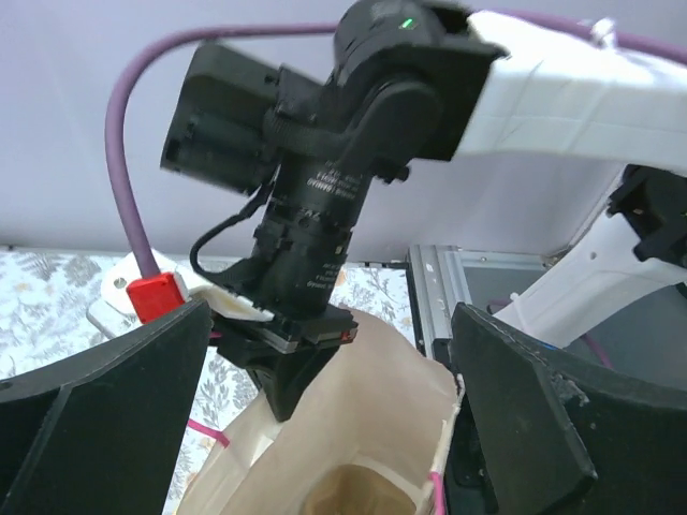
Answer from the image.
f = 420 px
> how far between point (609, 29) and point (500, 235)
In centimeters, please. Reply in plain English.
approx 54.8 cm
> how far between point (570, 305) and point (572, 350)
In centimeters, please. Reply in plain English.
approx 33.6 cm
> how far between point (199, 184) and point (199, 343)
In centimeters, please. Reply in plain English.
approx 54.1 cm
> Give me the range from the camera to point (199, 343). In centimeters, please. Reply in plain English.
Looks like 13.9 cm.
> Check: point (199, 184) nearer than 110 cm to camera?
yes
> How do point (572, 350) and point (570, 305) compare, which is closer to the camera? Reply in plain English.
Point (570, 305) is closest.
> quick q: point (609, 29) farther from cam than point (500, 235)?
no
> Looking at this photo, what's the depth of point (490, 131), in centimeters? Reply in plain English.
That's 21.2 cm.
